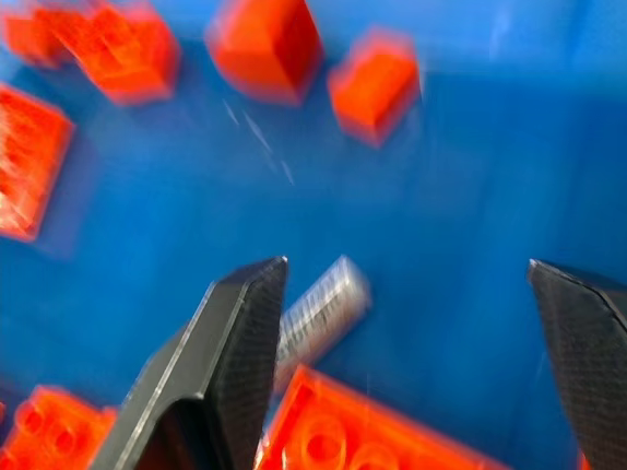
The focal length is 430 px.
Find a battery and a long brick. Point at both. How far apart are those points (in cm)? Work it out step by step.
Battery: at (318, 313), depth ~ 13.3 cm
Long brick: at (382, 456), depth ~ 10.3 cm
Offset in the image plane ~ 3.5 cm
Depth offset = 13.3 - 10.3 = 3.0 cm
Total distance = sqrt(offset in the image plane**2 + depth offset**2) = sqrt(3.5**2 + 3.0**2) = 4.6 cm
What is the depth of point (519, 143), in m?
0.145
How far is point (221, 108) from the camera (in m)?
0.185
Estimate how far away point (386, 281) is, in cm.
14.1
